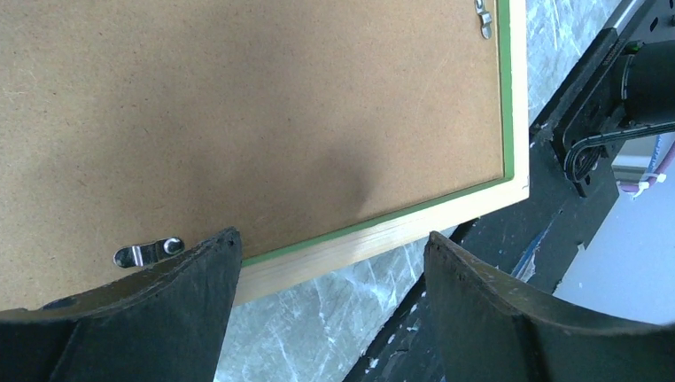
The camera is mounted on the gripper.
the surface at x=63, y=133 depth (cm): 12
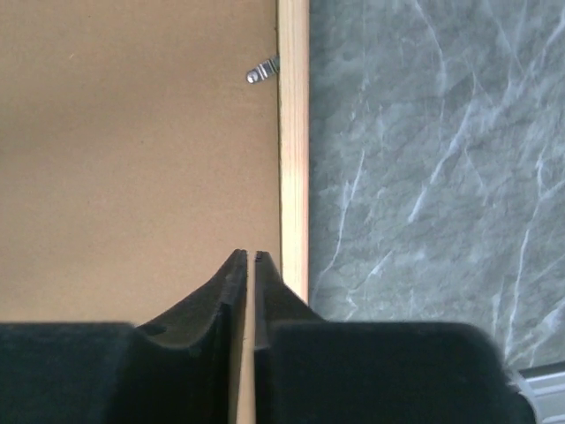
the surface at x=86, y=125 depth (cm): 23
